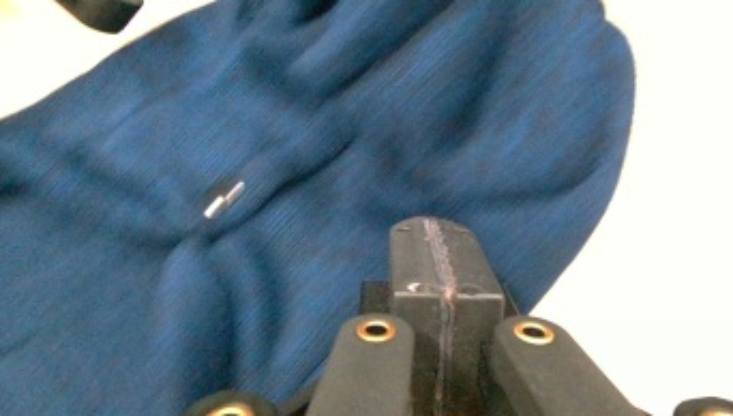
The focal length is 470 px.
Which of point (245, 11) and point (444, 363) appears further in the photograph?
point (245, 11)

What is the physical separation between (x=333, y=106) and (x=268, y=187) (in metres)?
0.04

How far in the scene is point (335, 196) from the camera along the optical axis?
17.3cm

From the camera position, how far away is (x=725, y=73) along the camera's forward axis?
19.4 centimetres

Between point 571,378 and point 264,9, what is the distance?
0.671 ft

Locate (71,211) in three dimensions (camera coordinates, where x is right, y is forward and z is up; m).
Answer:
(-0.111, 0.179, -0.001)

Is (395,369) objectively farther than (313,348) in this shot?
No

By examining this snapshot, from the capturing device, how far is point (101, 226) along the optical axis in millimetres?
174

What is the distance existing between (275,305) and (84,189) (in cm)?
9.5

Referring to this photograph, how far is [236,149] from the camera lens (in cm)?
18.4

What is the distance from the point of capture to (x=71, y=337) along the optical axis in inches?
5.71

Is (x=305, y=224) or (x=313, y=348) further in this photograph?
(x=305, y=224)

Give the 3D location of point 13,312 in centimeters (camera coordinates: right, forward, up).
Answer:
(-11.7, 15.6, -3.5)

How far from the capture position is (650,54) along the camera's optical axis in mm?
203

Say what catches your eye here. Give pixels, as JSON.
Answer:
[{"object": "blue garment", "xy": [140, 286]}]

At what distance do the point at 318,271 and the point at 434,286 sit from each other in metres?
0.08

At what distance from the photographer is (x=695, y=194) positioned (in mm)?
163

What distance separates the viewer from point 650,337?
138 millimetres
